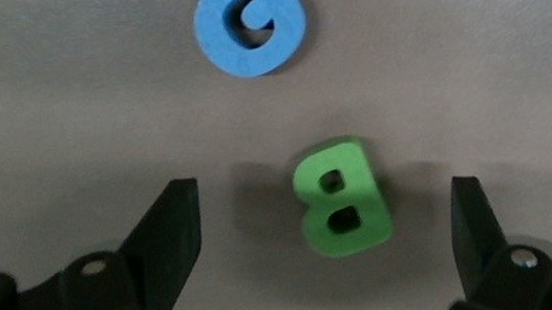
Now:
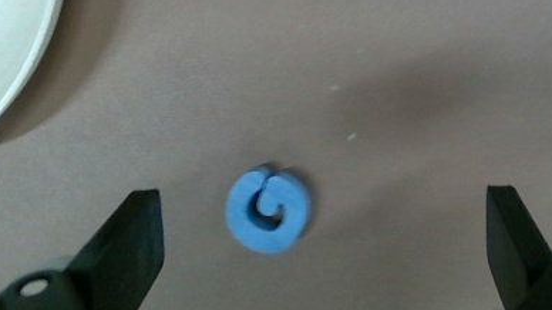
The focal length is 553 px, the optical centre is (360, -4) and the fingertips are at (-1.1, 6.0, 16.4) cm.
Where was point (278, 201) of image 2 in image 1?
[270, 16]
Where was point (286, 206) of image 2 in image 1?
[277, 26]
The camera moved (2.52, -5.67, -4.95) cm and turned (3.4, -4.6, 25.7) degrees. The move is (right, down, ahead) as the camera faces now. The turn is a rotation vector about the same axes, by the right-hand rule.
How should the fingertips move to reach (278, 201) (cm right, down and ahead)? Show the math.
In image 1: (270, 16)
Lens distortion: small
Without the rotation = (270, 16) rotated by (-3.4, 4.6, -25.7) degrees = (338, 75)
Shift in y = 75 - 201 = -126 px
Pixels from centre = 75 - (-4) = 79 px
Depth = (focal length * move down - pixels from centre * move ahead) / shift = (553 * (-5.67) - 79 * (-4.95)) / (-126) = (-3135.51 - (-391.05)) / (-126) = -2744.46 / (-126) = 21.8 cm
Right of the camera = (x - centre x) * depth / focal length = (278 - 360) * 21.8 / 553 = -3.2 cm
Down from the camera = (y - centre y) * depth / focal length = (201 - (-4)) * 21.8 / 553 = 8.1 cm
Offset = (right, down, depth) - fingertips = (-3.2, 8.1, 21.8) - (-1.1, 6.0, 16.4) = (-2.1, 2.1, 5.4) cm
Between the fingers? no
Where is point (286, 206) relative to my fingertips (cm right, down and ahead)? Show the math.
In image 1: (277, 26)
Lens distortion: small
Without the rotation = (277, 26) rotated by (-3.4, 4.6, -25.7) degrees = (348, 81)
Shift in y = 81 - 206 = -125 px
Pixels from centre = 81 - (-4) = 85 px
Depth = (focal length * move down - pixels from centre * move ahead) / shift = (553 * (-5.67) - 85 * (-4.95)) / (-125) = (-3135.51 - (-420.75)) / (-125) = -2714.76 / (-125) = 21.7 cm
Right of the camera = (x - centre x) * depth / focal length = (286 - 360) * 21.7 / 553 = -2.9 cm
Down from the camera = (y - centre y) * depth / focal length = (206 - (-4)) * 21.7 / 553 = 8.2 cm
Offset = (right, down, depth) - fingertips = (-2.9, 8.2, 21.7) - (-1.1, 6.0, 16.4) = (-1.8, 2.2, 5.3) cm
Between the fingers? no
